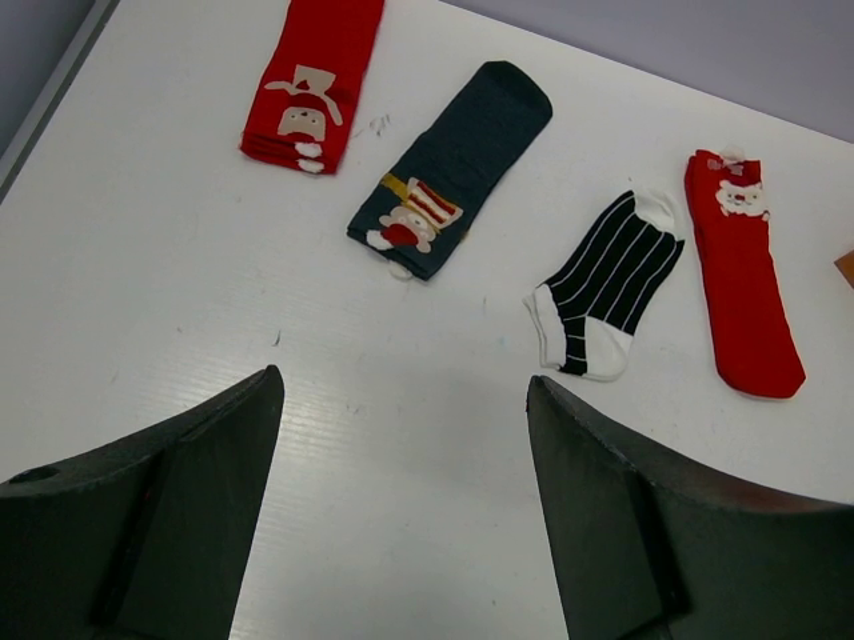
**Would a rightward motion of the gripper carry it toward the black-and-white striped sock near column 585, row 310?**
yes

**quick one: in the image, would the black-and-white striped sock near column 585, row 310 go down or up to get to the navy fabric sock near column 424, row 203?**
up

**is the navy fabric sock near column 424, row 203 left or right of the black-and-white striped sock near column 585, row 310 in this picture?**
left

